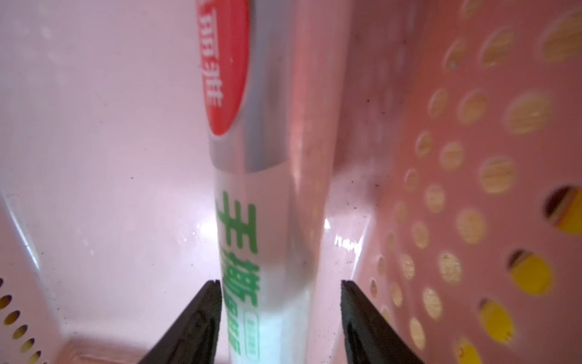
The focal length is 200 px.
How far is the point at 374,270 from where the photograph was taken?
4.66 inches

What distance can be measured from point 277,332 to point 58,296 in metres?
0.197

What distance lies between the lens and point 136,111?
10.7 centimetres

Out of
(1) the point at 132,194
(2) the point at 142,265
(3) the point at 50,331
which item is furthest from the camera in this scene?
(3) the point at 50,331

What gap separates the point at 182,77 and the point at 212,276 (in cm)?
12.0

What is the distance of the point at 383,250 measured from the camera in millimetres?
111

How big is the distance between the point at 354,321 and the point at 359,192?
0.192 feet

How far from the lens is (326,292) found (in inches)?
5.53

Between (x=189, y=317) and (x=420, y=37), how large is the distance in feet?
0.447

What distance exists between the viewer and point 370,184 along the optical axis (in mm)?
111

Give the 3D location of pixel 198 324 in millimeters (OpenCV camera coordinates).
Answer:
(-30, 47, 70)

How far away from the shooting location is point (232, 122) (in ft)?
0.216

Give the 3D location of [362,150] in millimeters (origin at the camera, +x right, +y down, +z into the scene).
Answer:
(40, -13, 106)

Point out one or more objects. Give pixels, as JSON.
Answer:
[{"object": "white-and-green plastic wrap roll", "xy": [267, 220]}]

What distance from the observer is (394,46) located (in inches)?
3.48

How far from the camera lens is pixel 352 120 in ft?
0.331

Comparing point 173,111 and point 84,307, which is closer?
point 173,111

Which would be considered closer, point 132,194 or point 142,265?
point 132,194
